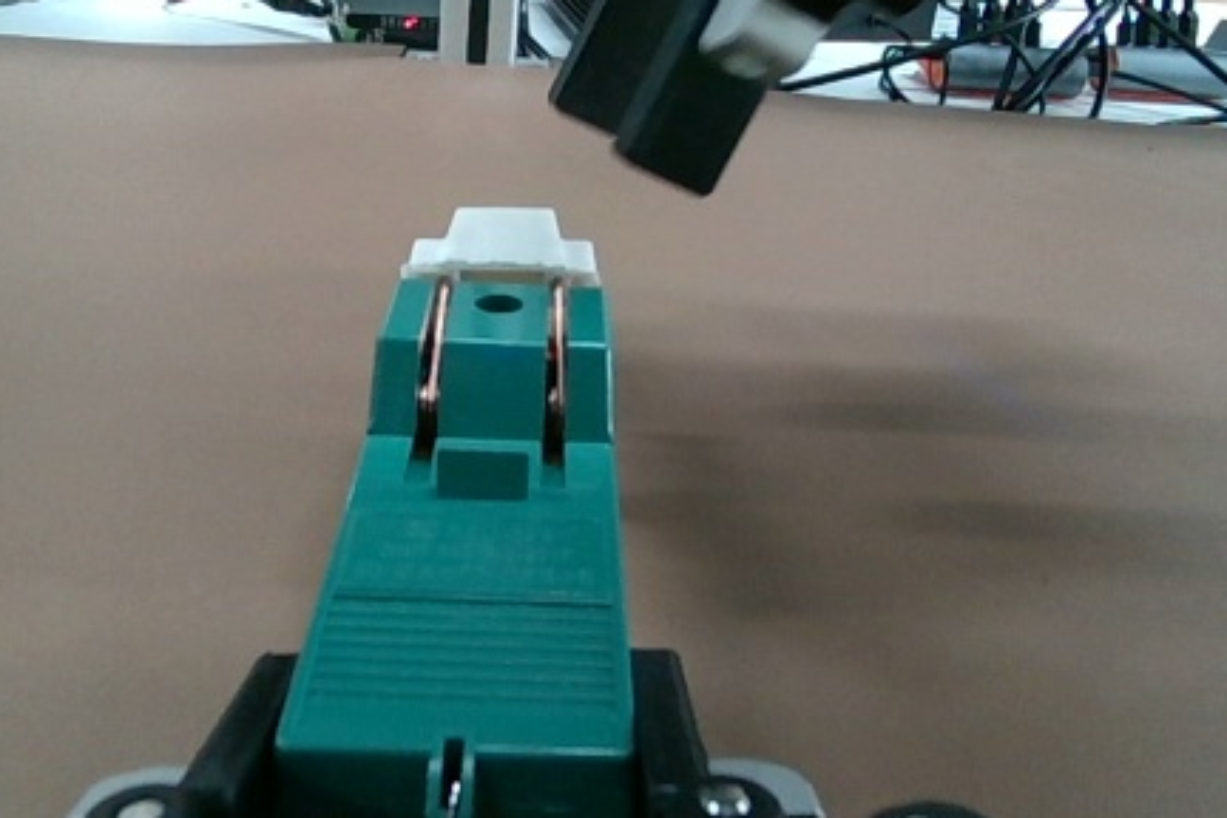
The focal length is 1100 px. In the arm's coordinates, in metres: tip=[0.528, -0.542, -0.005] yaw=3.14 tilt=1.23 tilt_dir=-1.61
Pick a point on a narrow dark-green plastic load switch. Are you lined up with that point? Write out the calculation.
Narrow dark-green plastic load switch: pixel (472, 583)
Going straight down, the gripper lands at: (467, 712)
Error right in the image ≈ 0.000 m
Error up in the image ≈ -0.003 m
Image right, in the arm's axes = (cos(yaw), sin(yaw)) = (cos(3.14), sin(3.14)) = (-1.000, 0.002)
Image up, in the arm's axes = (-sin(yaw), cos(yaw)) = (-0.002, -1.000)
Move = error right × image right + error up × image up = 0.000 × (-1.000, 0.002) + (-0.003) × (-0.002, -1.000) = (0.000, 0.003) m
Target = tip + move = (0.528, -0.542) + (0.000, 0.003) = (0.528, -0.539) m
Distance to move = √(0.000² + 0.003²) = 0.003 m
Lined up (within 0.02 m)? 0.003 < 0.02, so yes
